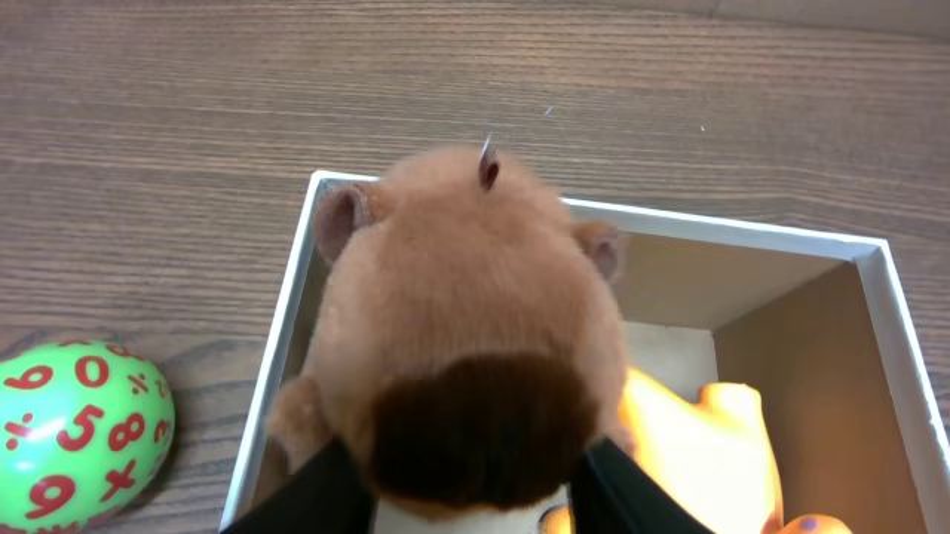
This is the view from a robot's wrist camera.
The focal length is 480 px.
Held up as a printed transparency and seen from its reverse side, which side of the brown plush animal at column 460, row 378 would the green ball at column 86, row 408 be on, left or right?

right

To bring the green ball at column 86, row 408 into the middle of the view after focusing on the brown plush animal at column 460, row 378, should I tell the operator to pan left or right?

left

